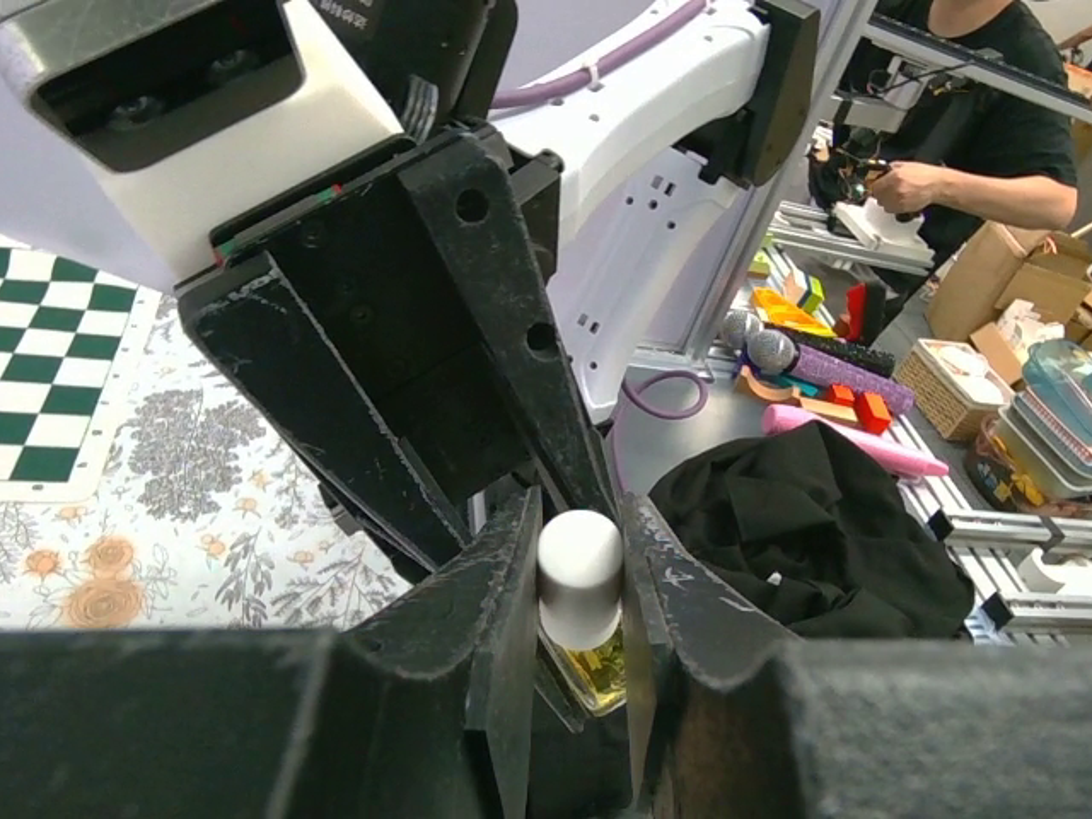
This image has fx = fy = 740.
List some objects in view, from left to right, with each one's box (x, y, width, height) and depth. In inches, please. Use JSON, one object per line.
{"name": "black cloth", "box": [650, 423, 324, 215], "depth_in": 24.5}
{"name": "black cloth", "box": [841, 0, 236, 266], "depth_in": 53.6}
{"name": "red toy block", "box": [855, 392, 37, 43], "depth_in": 36.0}
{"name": "wicker basket", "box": [894, 340, 118, 102], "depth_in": 103.6}
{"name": "cardboard box", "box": [969, 322, 53, 65], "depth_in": 111.1}

